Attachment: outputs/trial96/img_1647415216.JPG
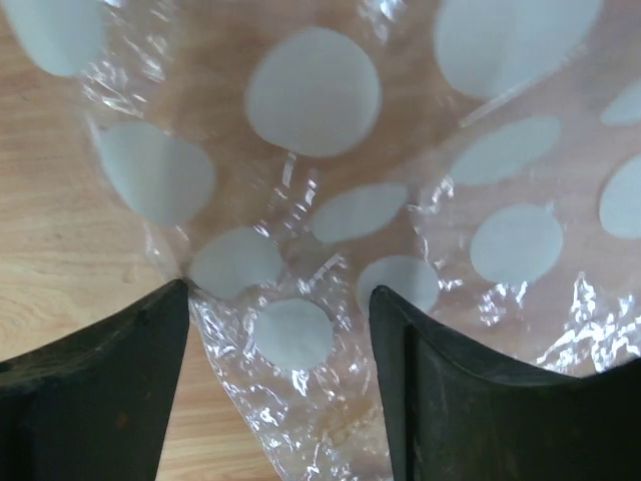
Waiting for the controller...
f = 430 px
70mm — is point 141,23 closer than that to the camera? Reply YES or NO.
NO
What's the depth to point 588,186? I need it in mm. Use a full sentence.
The distance from the camera to point 588,186 is 136mm.
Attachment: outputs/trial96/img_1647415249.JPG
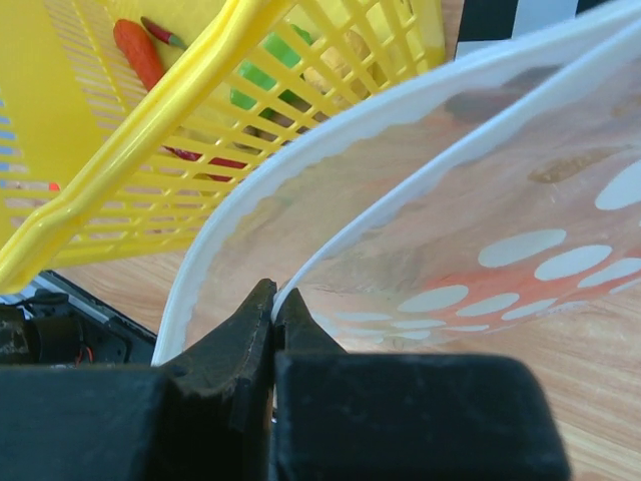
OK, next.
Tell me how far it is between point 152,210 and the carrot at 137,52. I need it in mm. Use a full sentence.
Measured point to point, point 152,210 and the carrot at 137,52 are 312mm apart.
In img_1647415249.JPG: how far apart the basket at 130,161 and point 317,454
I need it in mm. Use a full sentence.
Between the basket at 130,161 and point 317,454, the distance is 161mm.
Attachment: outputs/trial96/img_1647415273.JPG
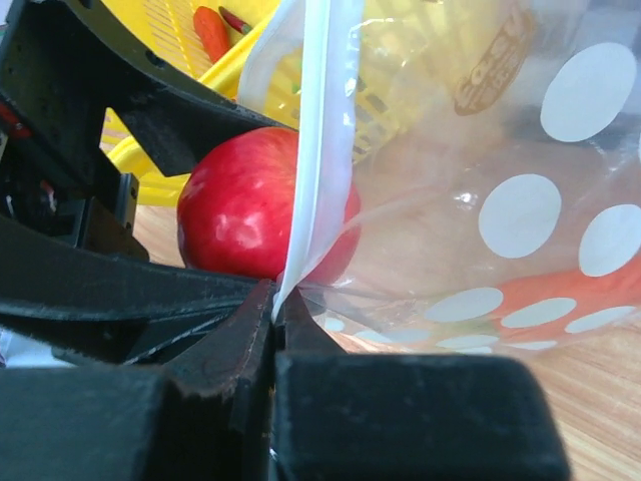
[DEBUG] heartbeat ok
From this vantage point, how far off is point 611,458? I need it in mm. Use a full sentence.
Point 611,458 sits 309mm from the camera.
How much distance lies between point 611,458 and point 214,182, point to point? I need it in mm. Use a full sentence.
The vector from point 611,458 to point 214,182 has a length of 332mm.
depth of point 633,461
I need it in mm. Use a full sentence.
Relative to the camera, point 633,461 sits at a depth of 303mm.
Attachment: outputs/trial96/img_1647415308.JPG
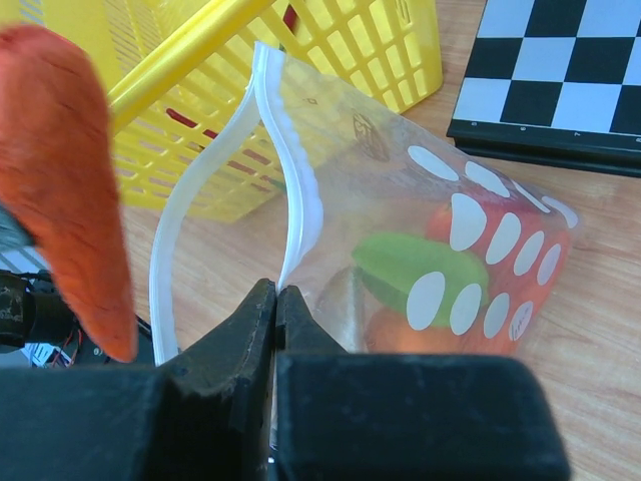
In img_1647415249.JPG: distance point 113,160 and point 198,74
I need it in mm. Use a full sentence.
Point 198,74 lies at a distance from point 113,160 of about 48mm.
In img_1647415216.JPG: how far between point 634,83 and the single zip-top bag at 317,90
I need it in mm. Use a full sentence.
The vector from point 634,83 to the single zip-top bag at 317,90 has a length of 88mm.
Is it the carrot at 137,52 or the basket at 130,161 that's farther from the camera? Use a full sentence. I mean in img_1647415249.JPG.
Comparing the basket at 130,161 and the carrot at 137,52, the more distant object is the carrot.
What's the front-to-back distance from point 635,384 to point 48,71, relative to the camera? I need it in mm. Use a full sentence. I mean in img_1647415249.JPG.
Along the optical axis, point 48,71 lies beyond point 635,384 by 69mm.
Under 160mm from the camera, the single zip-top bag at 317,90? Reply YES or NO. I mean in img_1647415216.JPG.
YES
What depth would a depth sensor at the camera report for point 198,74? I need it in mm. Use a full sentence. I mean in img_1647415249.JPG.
Along the camera's viewing axis, point 198,74 is 151mm out.
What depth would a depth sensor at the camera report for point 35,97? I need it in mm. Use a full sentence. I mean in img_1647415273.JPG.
The distance between the lens and point 35,97 is 132mm.
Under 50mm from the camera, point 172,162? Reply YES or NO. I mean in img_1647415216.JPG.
NO
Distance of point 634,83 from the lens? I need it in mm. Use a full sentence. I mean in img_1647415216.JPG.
From the lens, point 634,83 is about 123mm away.
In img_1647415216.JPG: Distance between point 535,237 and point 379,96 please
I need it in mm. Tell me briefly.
Straight-line distance, point 535,237 to point 379,96: 70mm.
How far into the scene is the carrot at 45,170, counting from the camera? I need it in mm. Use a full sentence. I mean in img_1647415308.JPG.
Relative to the camera, the carrot at 45,170 sits at a depth of 109mm.
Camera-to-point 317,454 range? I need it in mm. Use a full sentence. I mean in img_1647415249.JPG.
The camera sees point 317,454 at a depth of 30mm.
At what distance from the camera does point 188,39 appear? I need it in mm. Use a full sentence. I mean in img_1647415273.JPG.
Point 188,39 lies at roughly 503mm from the camera.
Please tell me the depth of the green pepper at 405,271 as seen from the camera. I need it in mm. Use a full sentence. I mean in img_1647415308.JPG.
The distance between the lens and the green pepper at 405,271 is 185mm.
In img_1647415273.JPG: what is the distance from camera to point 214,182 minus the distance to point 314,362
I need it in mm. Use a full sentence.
The distance from the camera to point 214,182 exceeds that to point 314,362 by 128mm.
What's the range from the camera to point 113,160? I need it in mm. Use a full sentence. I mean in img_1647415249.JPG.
Point 113,160 sits 162mm from the camera.
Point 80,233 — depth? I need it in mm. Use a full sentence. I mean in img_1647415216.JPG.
The z-distance from the camera to point 80,233 is 136mm.
